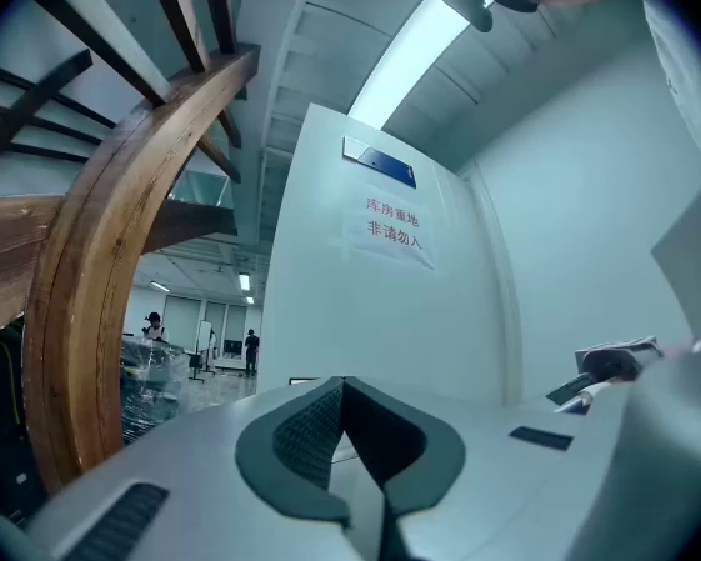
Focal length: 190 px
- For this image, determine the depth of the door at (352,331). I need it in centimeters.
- 38.8 cm.
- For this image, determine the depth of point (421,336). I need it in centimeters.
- 46.4 cm.
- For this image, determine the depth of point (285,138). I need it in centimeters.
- 118.8 cm.
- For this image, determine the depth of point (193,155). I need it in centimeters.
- 194.4 cm.
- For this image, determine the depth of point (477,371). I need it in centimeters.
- 53.6 cm.
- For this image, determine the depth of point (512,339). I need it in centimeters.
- 62.8 cm.
